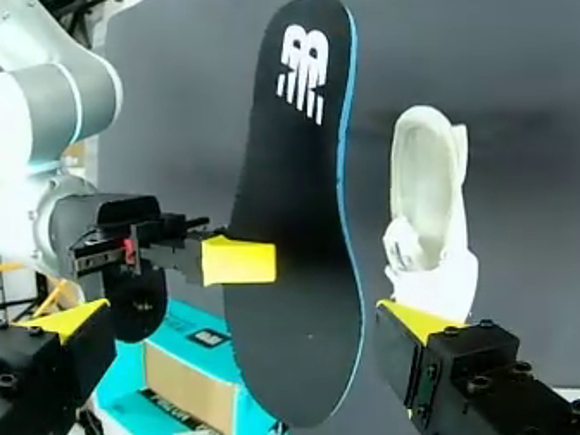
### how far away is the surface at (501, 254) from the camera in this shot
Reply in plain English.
Seen from the camera, the surface at (501, 254) lies at a depth of 40.6 cm.

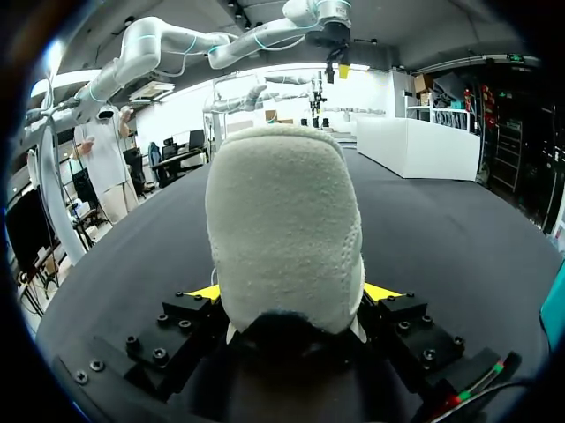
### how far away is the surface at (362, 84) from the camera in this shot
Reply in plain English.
Seen from the camera, the surface at (362, 84) lies at a depth of 349.4 cm.

